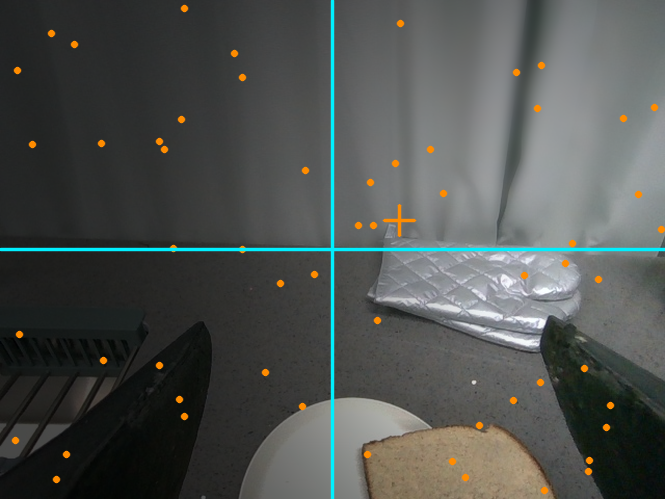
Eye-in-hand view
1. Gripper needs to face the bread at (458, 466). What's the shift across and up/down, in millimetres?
right by 90 mm, down by 239 mm
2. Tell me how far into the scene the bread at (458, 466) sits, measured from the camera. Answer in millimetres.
325 mm
